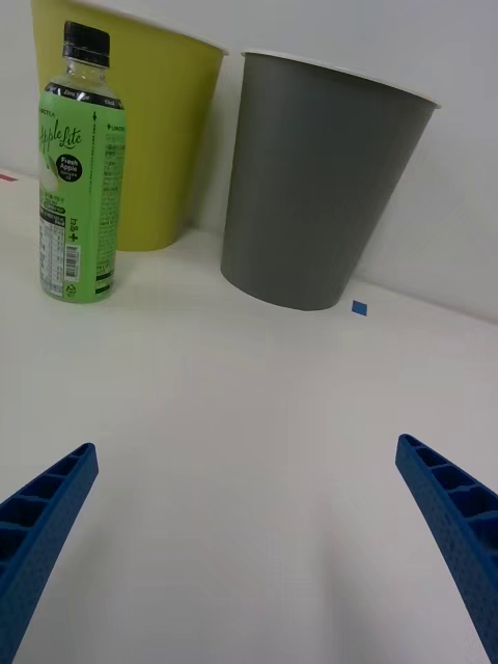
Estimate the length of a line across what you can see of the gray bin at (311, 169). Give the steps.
Actual span ≈ 22.7 cm
Opposite edges: (283, 306), (343, 71)
Span in the image = √((343 − 283)² + (306 − 71)²) = 243 px
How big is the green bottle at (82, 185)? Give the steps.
Actual span ≈ 20.2 cm
Opposite edges: (82, 25), (82, 301)
Span in the image = 301 − 25 = 276 px
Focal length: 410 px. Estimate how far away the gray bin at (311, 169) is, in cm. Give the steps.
Distance = focal length × actual span / span in the image = 410 × 22.7 / 243 = 38.3 cm
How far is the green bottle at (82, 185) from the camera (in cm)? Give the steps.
Distance = focal length × actual span / span in the image = 410 × 20.2 / 276 = 30.0 cm
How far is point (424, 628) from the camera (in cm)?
19.2
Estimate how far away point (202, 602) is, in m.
0.179
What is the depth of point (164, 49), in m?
0.374
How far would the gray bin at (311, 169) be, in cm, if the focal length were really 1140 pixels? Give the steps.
Distance = focal length × actual span / span in the image = 1140 × 22.7 / 243 = 106.5 cm
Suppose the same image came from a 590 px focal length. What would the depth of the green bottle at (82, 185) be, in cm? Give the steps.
Distance = focal length × actual span / span in the image = 590 × 20.2 / 276 = 43.2 cm
